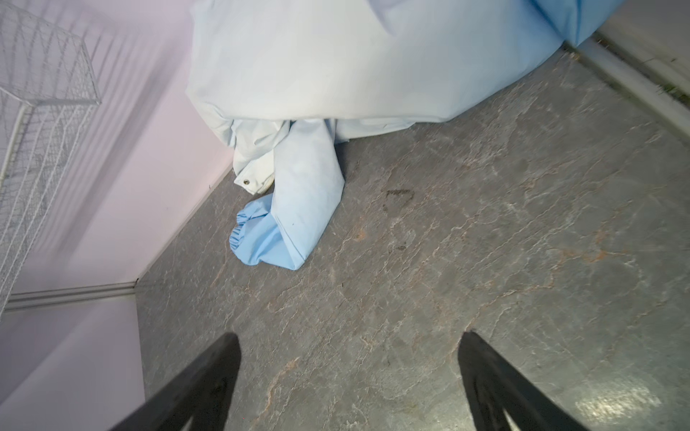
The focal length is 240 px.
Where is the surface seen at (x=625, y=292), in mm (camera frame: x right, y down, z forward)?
(249, 71, 216)

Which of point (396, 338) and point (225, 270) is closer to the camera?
point (396, 338)

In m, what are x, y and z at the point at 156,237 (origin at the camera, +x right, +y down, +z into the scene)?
(-0.531, 0.077, 0.667)

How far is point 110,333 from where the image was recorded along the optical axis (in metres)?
0.71

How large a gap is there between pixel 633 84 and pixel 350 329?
405mm

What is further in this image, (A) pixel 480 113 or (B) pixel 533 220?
(A) pixel 480 113

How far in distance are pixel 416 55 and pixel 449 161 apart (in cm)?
13.7

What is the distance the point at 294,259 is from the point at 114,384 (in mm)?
730

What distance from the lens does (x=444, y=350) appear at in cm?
28.6

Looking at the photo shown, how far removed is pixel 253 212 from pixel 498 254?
390mm

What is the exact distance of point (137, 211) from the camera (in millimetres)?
571

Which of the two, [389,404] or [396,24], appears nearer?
[396,24]

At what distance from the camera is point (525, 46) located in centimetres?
24.4

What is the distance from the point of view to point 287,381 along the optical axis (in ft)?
1.32

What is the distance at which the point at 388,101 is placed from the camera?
24.2cm

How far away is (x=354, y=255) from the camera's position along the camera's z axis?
0.36m

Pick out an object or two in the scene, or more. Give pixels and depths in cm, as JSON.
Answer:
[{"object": "jacket", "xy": [336, 67], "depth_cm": 23.0}]

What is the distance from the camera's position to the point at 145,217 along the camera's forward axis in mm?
596
